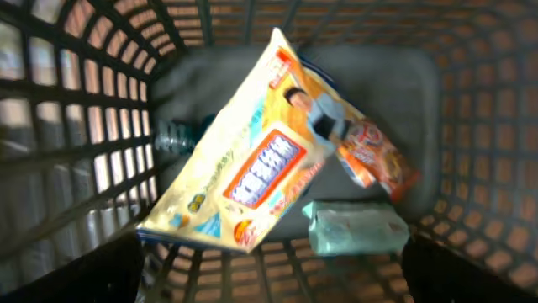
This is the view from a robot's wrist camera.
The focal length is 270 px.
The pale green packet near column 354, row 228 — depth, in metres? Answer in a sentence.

The camera is separated from the pale green packet near column 354, row 228 by 0.300 metres.

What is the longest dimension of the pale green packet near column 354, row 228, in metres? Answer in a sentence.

The longest measurement of the pale green packet near column 354, row 228 is around 0.112 metres.

